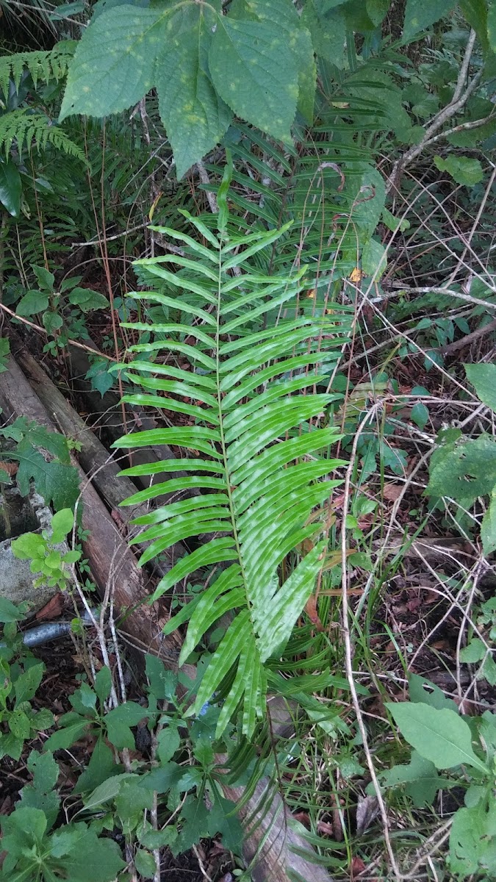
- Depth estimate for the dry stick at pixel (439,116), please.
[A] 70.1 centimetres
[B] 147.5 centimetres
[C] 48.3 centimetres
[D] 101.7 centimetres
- D
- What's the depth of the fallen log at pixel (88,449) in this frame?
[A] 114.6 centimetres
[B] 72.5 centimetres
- A
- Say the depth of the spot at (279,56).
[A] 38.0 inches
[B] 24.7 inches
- B
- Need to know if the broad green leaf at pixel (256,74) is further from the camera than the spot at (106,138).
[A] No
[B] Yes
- A
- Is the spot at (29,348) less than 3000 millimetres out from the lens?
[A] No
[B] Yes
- B
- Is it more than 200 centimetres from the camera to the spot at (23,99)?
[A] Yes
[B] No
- B
